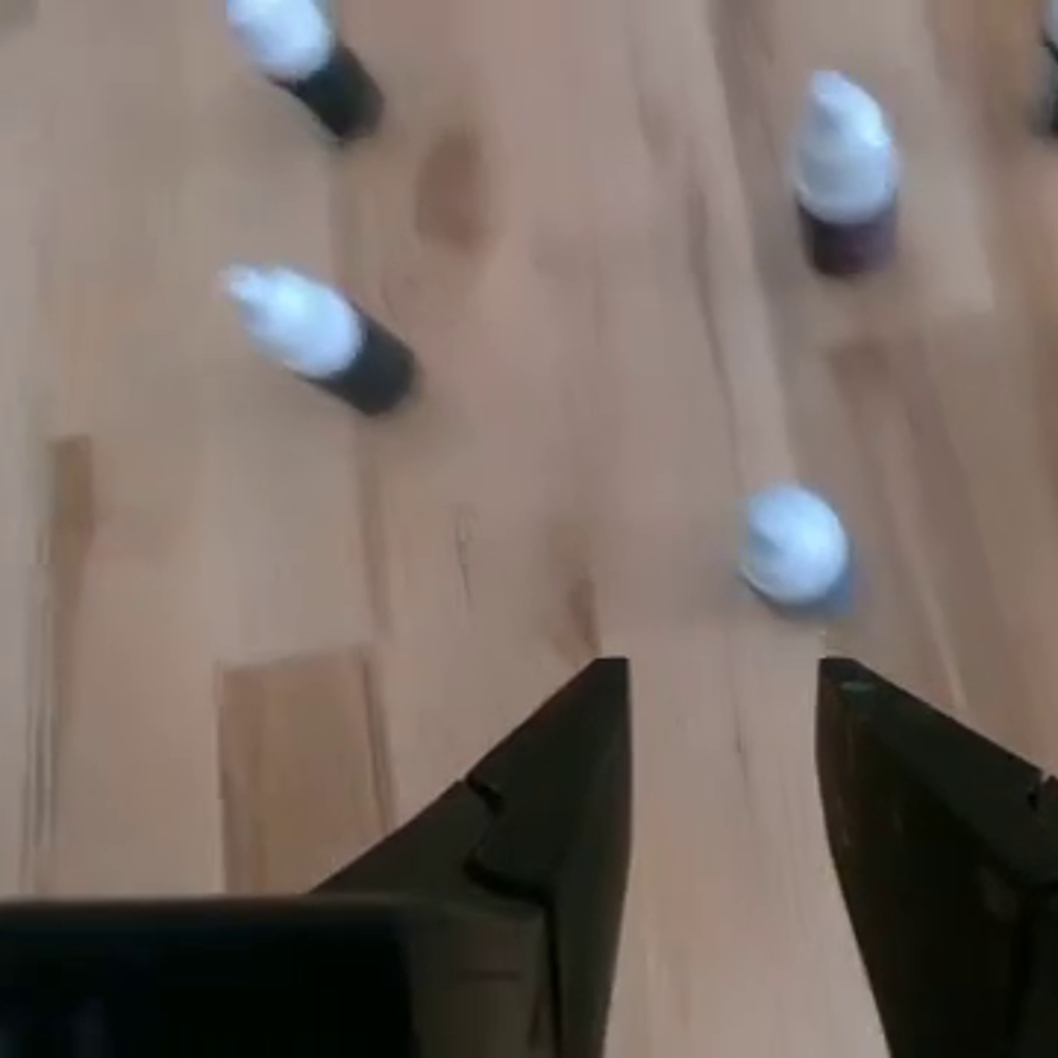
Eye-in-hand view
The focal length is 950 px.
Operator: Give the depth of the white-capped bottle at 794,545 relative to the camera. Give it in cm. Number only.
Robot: 14.3
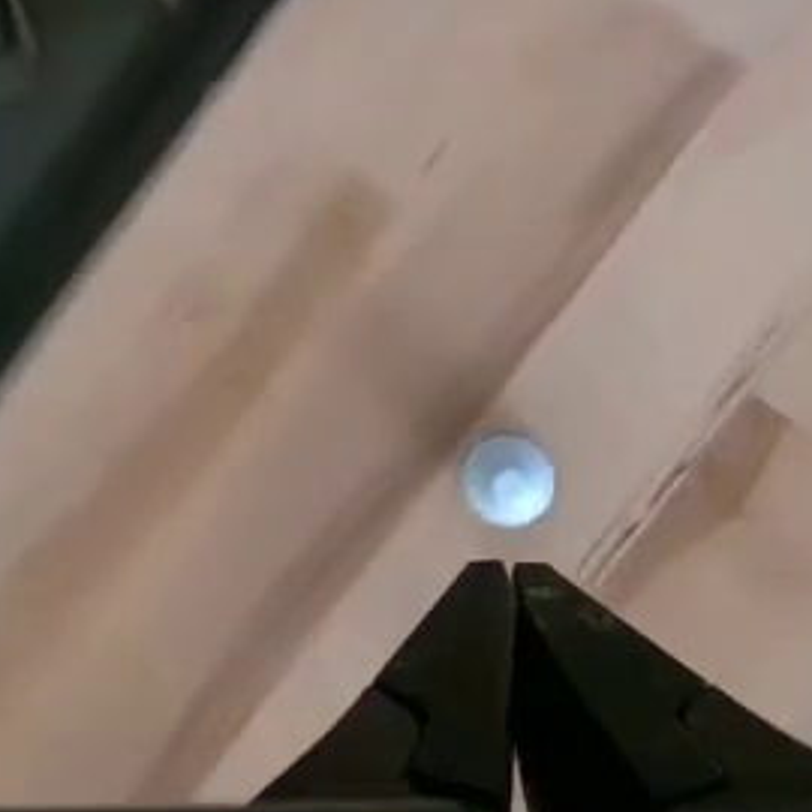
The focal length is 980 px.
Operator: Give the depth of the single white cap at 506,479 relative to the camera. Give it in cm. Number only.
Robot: 19.5
